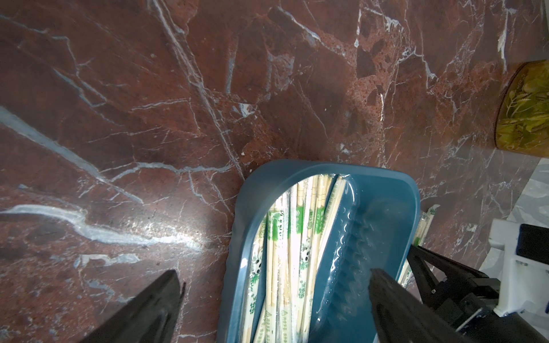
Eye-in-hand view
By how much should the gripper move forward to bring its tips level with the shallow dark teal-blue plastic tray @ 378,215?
10.0 cm
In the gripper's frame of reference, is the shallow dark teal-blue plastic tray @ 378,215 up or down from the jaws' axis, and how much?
Down 4.3 cm
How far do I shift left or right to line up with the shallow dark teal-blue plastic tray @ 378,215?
Right 11.2 cm
